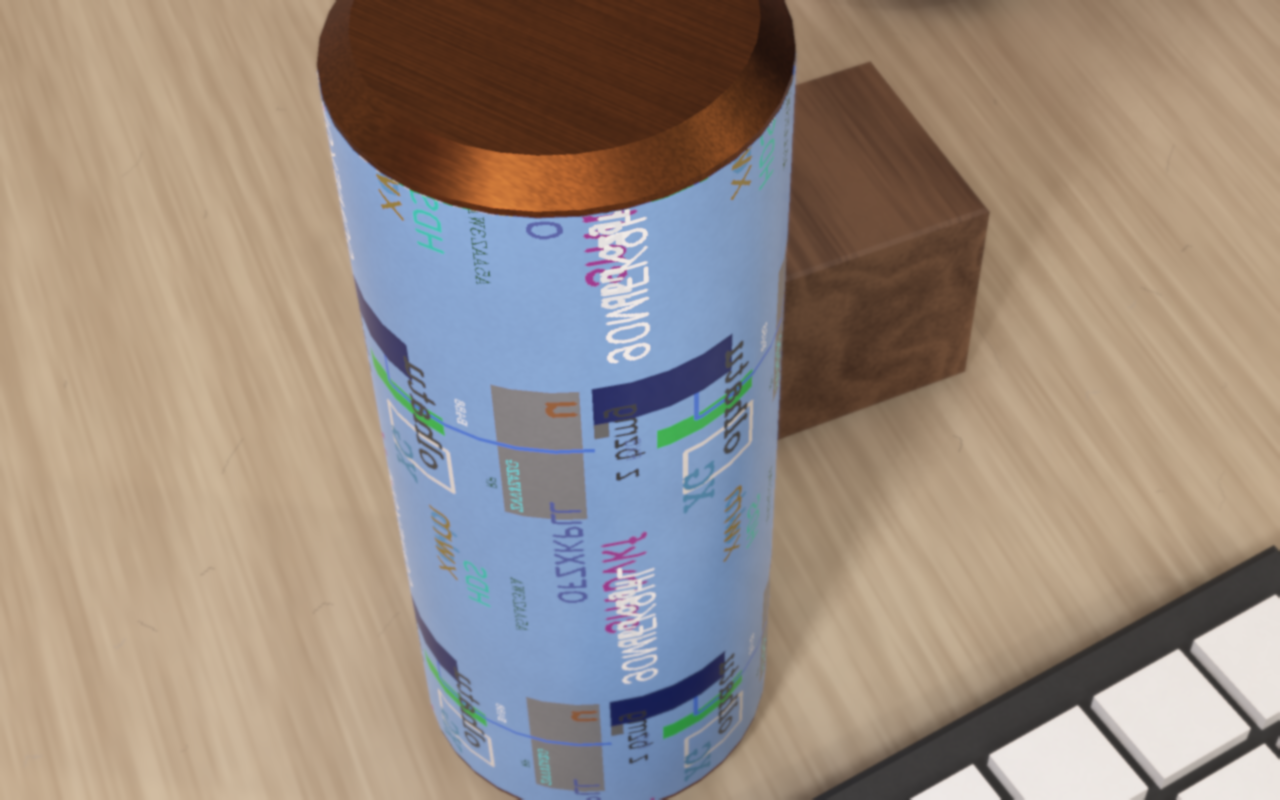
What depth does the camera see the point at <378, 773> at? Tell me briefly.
Approximately 31.8 cm.
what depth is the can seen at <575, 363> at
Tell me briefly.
Roughly 23.0 cm.
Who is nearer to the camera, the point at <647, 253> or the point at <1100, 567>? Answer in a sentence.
The point at <647, 253> is nearer the lens.
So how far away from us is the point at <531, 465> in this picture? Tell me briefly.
Roughly 24.5 cm.
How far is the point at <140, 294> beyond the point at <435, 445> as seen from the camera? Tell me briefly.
Roughly 13.4 cm farther from the camera.
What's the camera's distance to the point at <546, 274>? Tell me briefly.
Looks like 21.9 cm.
